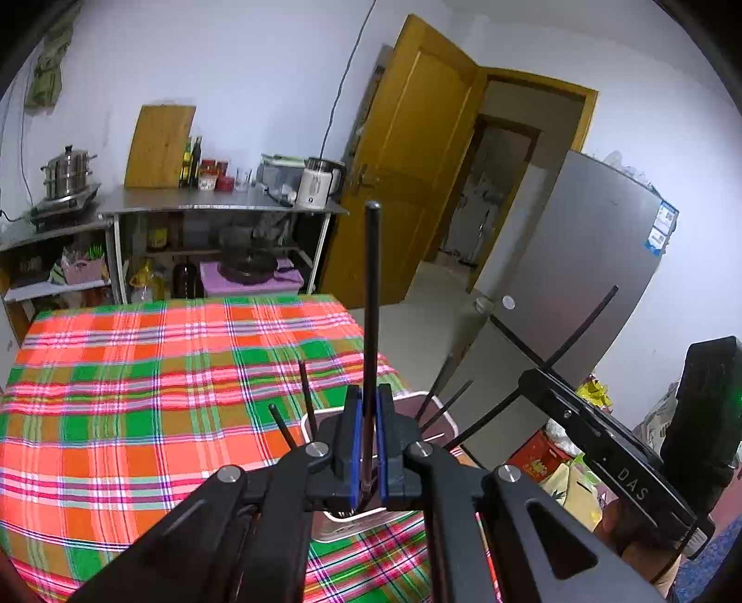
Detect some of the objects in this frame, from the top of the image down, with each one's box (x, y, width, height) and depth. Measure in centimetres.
- wooden door: [321, 15, 165, 293], 136.9 cm
- wooden cutting board: [124, 105, 72, 83], 90.7 cm
- gray refrigerator: [442, 151, 236, 316], 69.3 cm
- white electric kettle: [296, 157, 50, 53], 116.7 cm
- black frying pan: [217, 249, 77, 36], 131.5 cm
- white plastic basket: [301, 391, 158, 152], 21.2 cm
- red cardboard box: [508, 430, 64, 52], 102.4 cm

